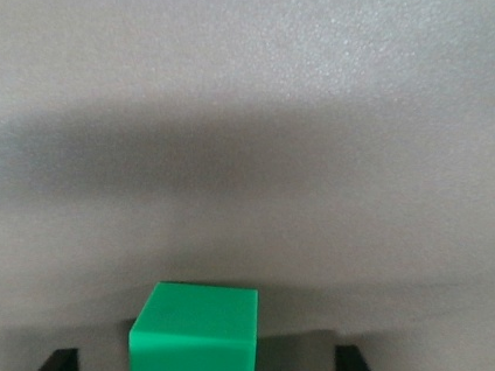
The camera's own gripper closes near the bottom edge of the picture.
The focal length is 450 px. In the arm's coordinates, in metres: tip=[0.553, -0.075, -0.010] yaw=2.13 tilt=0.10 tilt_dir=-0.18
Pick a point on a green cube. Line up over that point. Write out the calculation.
Green cube: at (192, 341)
Where the gripper would land: (207, 356)
Error right in the picture ≈ 0.000 m
Error up in the picture ≈ 0.025 m
Picture right, in the arm's axes = (cos(yaw), sin(yaw)) = (cos(2.13), sin(2.13)) = (-0.531, 0.848)
Picture up, in the arm's axes = (-sin(yaw), cos(yaw)) = (-0.848, -0.531)
Move = error right × picture right + error up × picture up = 0.000 × (-0.531, 0.848) + 0.025 × (-0.848, -0.531) = (-0.021, -0.013) m
Goal = tip + move = (0.553, -0.075) + (-0.021, -0.013) = (0.532, -0.088) m
Length of the move = √((-0.021)² + (-0.013)²) = 0.025 m
Lined up already (within 0.02 m)? 0.025 ≥ 0.02, so no
